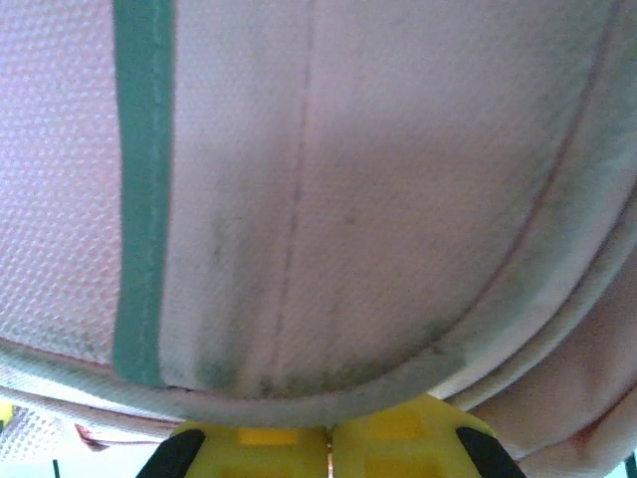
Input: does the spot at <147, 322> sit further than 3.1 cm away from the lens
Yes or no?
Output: Yes.
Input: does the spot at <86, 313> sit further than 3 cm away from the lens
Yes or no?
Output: Yes.
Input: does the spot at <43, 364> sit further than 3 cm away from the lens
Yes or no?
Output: Yes.
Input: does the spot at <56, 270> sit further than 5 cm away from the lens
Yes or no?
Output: Yes.
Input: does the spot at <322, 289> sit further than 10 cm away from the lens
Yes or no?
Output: No.
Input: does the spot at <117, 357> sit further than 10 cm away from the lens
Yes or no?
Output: No.
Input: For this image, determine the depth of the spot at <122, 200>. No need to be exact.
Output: 7 cm.
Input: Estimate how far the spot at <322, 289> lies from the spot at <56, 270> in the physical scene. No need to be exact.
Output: 5 cm.
